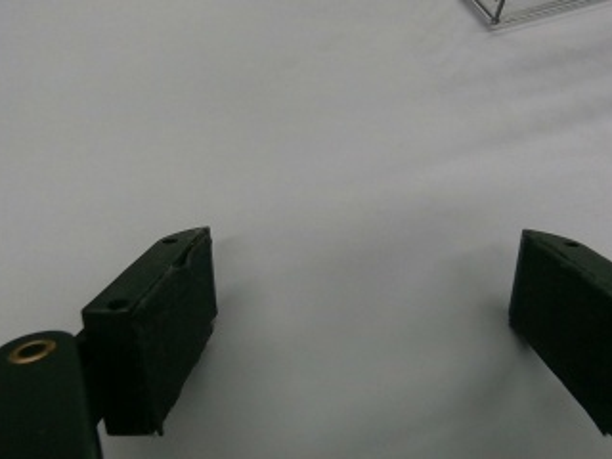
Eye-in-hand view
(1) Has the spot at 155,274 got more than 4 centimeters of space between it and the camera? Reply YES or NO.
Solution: YES
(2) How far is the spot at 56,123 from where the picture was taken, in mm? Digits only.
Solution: 150
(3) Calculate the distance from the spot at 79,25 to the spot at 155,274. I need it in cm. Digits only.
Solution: 15
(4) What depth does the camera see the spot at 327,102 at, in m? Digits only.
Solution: 0.14
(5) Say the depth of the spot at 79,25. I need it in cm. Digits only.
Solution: 17
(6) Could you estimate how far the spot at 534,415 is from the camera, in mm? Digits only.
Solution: 98
